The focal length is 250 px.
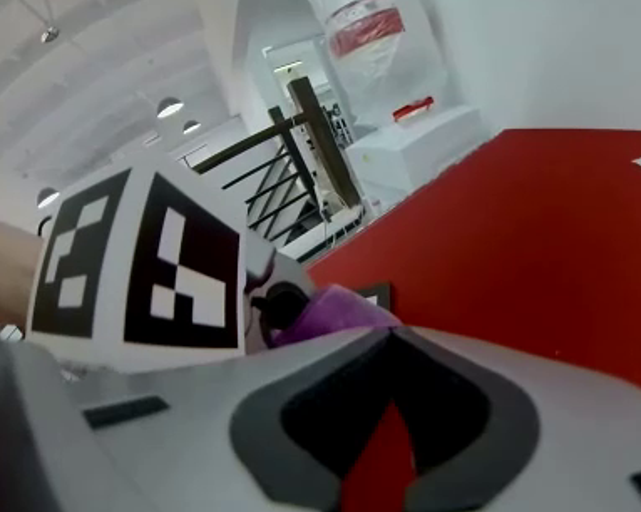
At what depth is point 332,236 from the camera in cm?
224.4

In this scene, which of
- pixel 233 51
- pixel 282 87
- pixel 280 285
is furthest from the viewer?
pixel 282 87

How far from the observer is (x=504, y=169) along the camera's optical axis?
349mm

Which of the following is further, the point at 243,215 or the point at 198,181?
the point at 243,215

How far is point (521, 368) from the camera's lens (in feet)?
0.20

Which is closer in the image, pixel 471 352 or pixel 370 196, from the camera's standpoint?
pixel 471 352

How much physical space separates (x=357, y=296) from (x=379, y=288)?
0.300 ft

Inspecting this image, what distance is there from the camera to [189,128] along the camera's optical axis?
4.72 metres

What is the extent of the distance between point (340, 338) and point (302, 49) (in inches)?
215.18

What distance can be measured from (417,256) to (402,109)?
0.39 m

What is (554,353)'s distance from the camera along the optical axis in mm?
140

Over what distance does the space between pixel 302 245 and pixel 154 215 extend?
7.523ft

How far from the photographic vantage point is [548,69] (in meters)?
0.29

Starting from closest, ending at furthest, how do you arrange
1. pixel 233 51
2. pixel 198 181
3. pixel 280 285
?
pixel 198 181 → pixel 280 285 → pixel 233 51

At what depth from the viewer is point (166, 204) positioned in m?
0.08

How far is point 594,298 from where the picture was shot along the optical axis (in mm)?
139

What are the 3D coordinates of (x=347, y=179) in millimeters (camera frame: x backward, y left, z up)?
(-2190, -226, 679)

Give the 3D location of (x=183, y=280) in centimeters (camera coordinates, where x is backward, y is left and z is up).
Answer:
(-8.6, 4.6, -0.9)

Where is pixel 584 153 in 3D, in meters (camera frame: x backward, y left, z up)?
(-0.252, -0.438, 0.155)

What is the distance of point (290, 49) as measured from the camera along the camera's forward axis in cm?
384.3

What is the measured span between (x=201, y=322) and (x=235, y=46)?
3595 millimetres

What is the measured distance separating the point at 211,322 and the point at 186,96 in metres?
5.97

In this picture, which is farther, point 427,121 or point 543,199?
point 427,121
